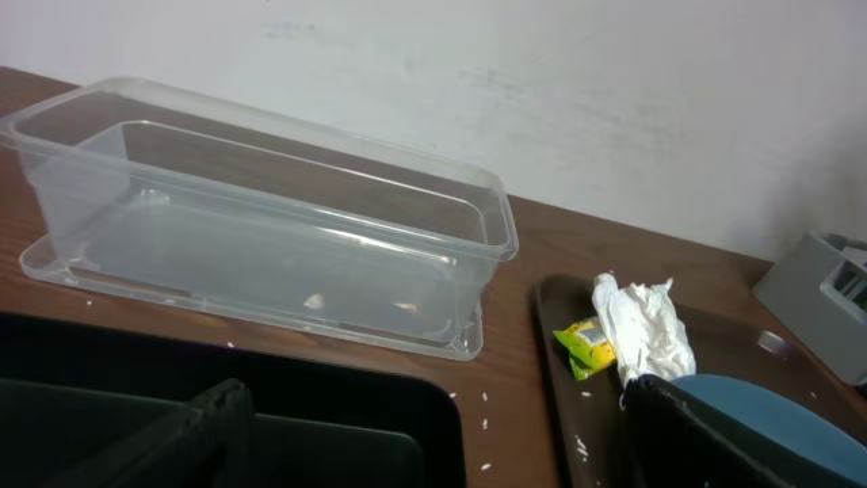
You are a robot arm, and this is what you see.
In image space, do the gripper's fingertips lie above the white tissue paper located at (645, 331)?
No.
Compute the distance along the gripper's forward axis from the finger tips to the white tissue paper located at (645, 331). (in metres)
The white tissue paper located at (645, 331): 0.220 m.
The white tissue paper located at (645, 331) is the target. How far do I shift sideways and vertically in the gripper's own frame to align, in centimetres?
It's 17.1 cm to the right and 14.8 cm down in the gripper's frame.
